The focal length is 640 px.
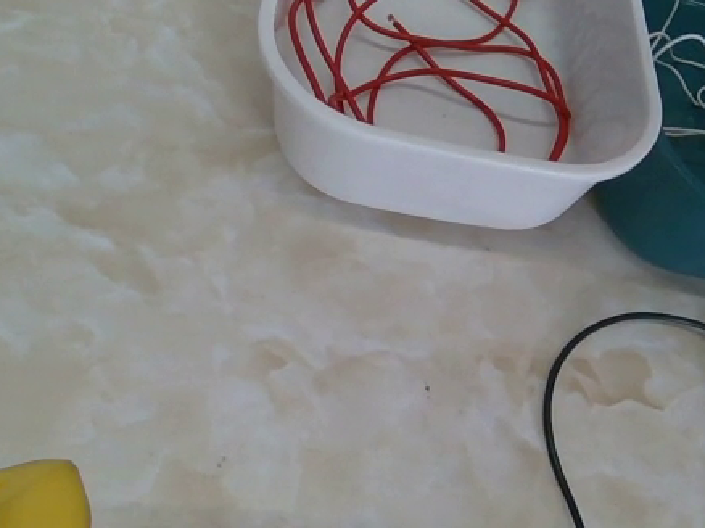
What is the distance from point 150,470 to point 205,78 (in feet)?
0.573

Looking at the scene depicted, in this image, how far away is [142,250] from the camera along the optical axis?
0.827 ft

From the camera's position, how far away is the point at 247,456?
22.4 cm

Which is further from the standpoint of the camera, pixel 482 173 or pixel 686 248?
pixel 686 248

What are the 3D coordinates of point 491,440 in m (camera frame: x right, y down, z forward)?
(0.055, 0.069, 0.244)

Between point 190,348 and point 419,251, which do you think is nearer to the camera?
point 190,348

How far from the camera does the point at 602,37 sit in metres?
0.297

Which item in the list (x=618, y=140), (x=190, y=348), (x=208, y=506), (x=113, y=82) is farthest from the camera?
(x=113, y=82)

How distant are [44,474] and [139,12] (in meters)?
0.270

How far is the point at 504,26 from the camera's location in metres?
0.344

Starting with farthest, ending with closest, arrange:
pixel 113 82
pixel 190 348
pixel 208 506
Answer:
pixel 113 82 > pixel 190 348 > pixel 208 506

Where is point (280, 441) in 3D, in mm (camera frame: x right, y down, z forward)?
(-25, 64, 229)

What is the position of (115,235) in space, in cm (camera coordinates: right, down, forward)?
(-9.2, -1.1, 25.3)

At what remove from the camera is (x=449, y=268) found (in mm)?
277

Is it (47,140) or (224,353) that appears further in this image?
(47,140)

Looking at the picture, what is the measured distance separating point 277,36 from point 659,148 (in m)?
0.157

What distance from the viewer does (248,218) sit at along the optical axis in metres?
0.268

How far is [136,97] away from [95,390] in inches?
5.16

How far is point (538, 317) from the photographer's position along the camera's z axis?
274 mm

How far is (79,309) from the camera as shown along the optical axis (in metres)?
0.236

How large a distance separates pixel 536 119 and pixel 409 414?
0.556ft

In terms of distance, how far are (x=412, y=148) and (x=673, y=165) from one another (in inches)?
4.28

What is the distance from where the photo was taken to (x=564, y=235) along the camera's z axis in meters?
0.298
